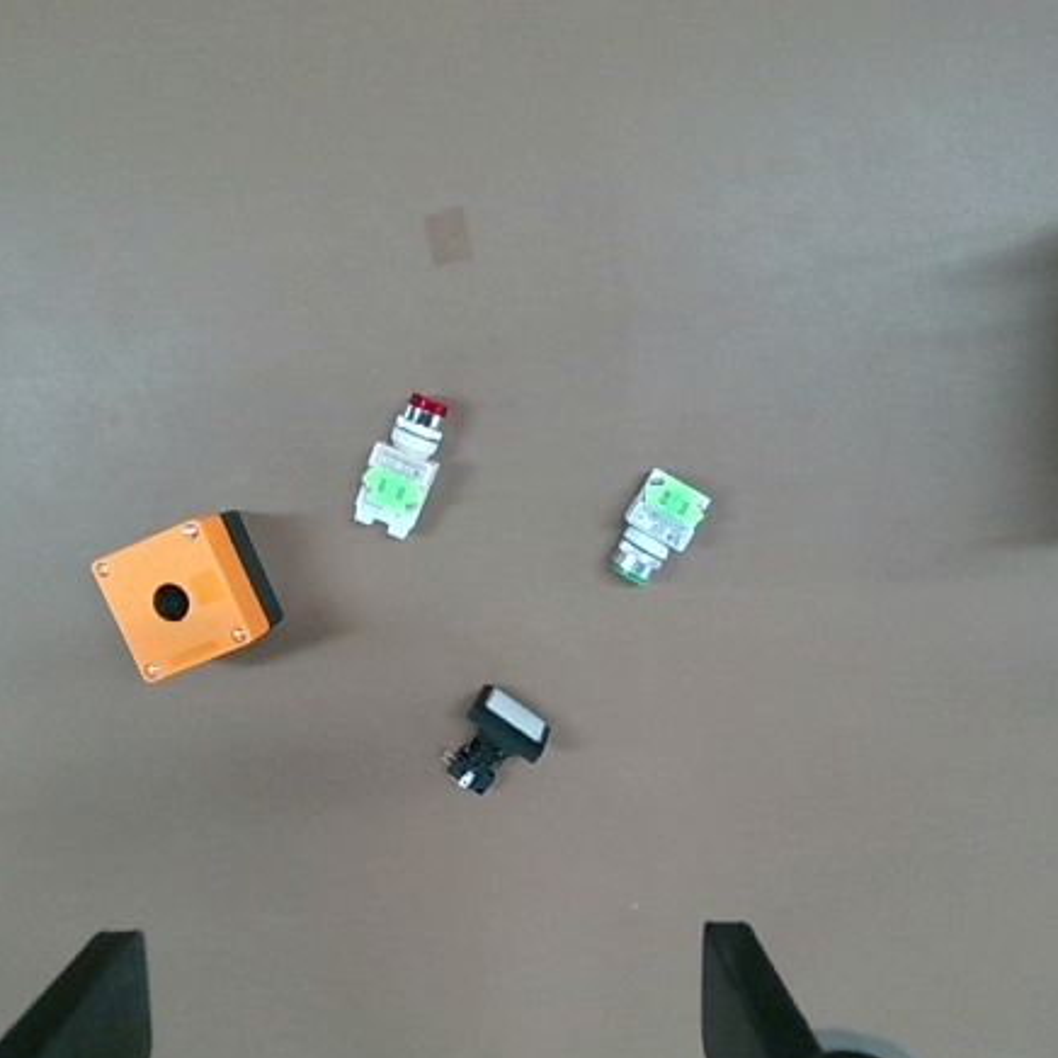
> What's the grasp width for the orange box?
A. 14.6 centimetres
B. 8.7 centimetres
B
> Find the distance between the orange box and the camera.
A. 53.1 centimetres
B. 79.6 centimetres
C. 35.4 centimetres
A
